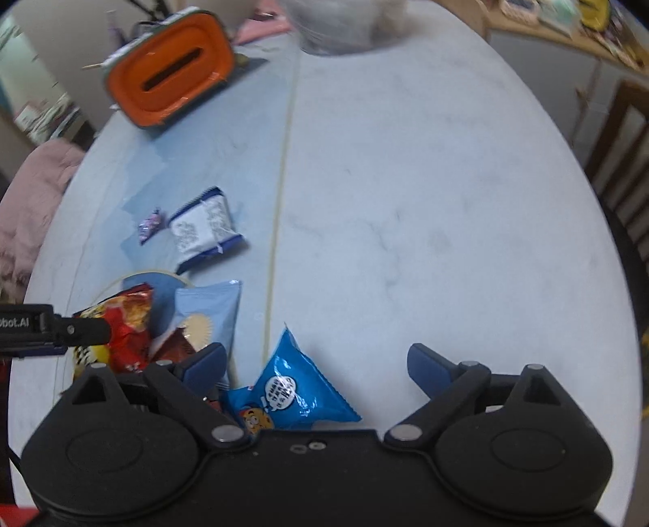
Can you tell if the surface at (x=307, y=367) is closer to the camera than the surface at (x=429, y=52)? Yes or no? yes
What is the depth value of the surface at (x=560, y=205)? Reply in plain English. The distance between the lens and the surface at (x=560, y=205) is 0.201 metres.
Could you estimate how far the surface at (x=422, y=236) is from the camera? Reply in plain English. In this image, the depth of the surface at (x=422, y=236) is roughly 0.222 metres.
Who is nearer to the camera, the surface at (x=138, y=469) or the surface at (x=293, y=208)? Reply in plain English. Looking at the surface at (x=138, y=469) and the surface at (x=293, y=208), what sits nearer the lens is the surface at (x=138, y=469).
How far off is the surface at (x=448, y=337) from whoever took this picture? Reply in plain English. Relative to the camera, the surface at (x=448, y=337) sits at a depth of 0.187 metres.
